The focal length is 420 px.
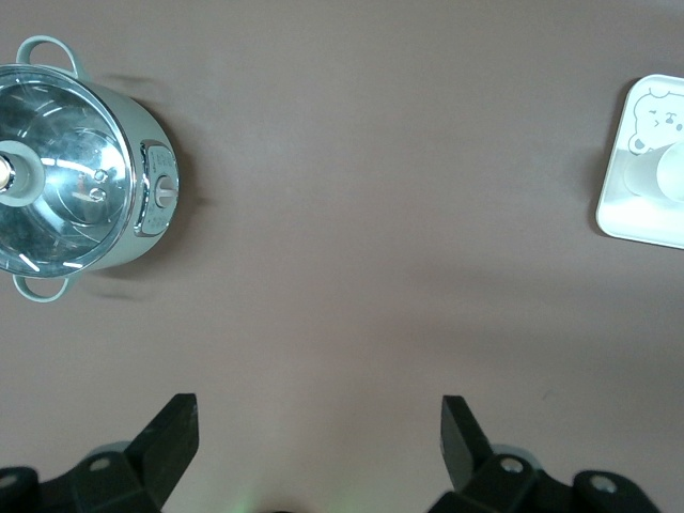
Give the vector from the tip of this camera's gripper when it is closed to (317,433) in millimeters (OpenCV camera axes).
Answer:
(-33, 208, 485)

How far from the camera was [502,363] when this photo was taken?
2.047 feet

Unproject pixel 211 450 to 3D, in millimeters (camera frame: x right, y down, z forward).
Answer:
(-215, 303, 659)

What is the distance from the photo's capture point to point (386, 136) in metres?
0.581

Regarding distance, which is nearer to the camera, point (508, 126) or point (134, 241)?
point (134, 241)

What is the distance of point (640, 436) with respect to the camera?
0.634 meters

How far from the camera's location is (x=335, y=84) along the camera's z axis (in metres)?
0.573

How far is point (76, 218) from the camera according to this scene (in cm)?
54.5

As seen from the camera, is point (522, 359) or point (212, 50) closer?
point (212, 50)

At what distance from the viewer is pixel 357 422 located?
0.644 meters

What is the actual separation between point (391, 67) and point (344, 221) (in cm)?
22.1

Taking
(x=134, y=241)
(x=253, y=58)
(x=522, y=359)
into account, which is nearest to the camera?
(x=134, y=241)

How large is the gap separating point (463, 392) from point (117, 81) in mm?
680

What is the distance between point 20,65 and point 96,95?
8.7 centimetres

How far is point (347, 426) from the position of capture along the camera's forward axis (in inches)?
25.42

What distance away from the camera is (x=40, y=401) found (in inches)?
25.77

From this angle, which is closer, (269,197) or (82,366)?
(269,197)

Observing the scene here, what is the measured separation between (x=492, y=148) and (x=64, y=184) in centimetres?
58.0

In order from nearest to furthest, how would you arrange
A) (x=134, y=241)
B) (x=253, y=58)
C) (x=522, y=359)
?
(x=134, y=241)
(x=253, y=58)
(x=522, y=359)

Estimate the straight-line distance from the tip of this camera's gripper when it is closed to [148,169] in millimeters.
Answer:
428

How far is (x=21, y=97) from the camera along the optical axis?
48.3 centimetres

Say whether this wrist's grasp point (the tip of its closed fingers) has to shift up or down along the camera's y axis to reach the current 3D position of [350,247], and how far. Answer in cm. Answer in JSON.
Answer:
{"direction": "up", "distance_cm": 8.2}

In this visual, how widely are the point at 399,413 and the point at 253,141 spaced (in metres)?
0.461

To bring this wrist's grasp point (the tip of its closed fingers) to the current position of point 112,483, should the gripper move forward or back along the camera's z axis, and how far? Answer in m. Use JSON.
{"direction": "back", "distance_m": 0.064}

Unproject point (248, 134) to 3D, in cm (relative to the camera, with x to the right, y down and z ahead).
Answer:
(-13.7, -18.0, 58.6)

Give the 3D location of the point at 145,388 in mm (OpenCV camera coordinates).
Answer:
(-313, 200, 647)

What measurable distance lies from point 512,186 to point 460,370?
282 mm
